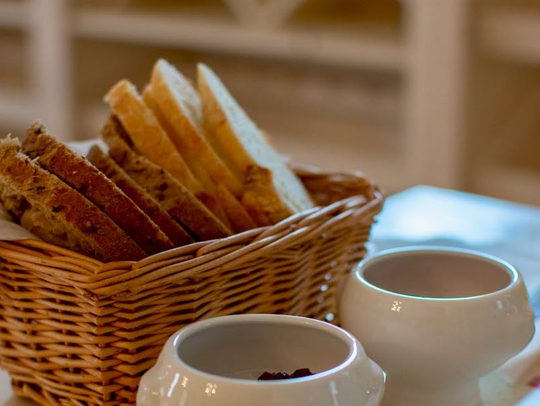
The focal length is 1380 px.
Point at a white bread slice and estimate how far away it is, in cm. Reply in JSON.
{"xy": [192, 138], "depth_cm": 77.7}
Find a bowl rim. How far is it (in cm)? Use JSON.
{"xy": [266, 317], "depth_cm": 66.2}
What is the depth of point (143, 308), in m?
0.673
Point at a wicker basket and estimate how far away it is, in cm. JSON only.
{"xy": [154, 299], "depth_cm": 67.1}
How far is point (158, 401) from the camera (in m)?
0.613
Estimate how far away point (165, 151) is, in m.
0.762
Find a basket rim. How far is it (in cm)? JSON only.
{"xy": [187, 253], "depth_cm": 67.7}
